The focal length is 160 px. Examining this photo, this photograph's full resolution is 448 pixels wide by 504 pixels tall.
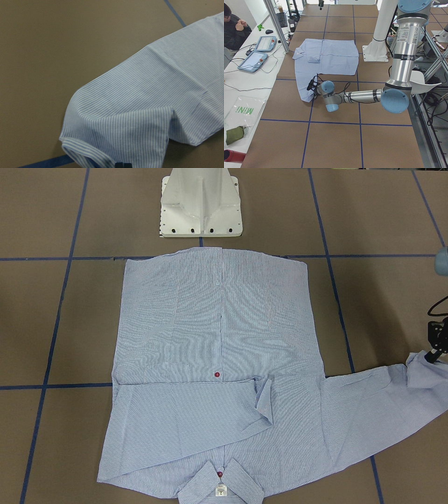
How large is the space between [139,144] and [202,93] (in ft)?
0.555

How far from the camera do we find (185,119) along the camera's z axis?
25.1 centimetres

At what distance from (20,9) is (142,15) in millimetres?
252

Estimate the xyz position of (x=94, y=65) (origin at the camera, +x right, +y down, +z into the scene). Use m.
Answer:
(-0.030, -0.033, 0.272)

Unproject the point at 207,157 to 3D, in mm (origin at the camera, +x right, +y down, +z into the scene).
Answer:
(133, 102, 228)

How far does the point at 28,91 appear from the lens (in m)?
0.226

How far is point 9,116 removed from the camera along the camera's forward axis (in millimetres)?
204

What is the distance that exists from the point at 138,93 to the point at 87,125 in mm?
101

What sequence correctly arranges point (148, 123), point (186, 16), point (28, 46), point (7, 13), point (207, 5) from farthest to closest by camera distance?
point (207, 5)
point (186, 16)
point (7, 13)
point (28, 46)
point (148, 123)

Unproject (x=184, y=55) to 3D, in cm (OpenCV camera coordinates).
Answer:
(14.6, -5.9, 32.8)

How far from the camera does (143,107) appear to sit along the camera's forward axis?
0.816 feet

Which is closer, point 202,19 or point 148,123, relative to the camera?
point 148,123

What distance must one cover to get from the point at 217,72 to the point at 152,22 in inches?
6.73

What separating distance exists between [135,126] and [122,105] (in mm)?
57

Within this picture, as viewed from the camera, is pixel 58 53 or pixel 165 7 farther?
pixel 165 7

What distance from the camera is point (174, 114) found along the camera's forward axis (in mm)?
203

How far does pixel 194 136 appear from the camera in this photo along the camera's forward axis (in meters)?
0.239

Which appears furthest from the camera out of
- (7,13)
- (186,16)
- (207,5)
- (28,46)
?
(207,5)

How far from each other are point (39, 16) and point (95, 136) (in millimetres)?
251

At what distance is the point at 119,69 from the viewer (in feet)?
0.904

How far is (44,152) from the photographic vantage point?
19.0 cm

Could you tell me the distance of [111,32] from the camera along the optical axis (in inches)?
12.68

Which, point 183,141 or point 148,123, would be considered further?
point 183,141
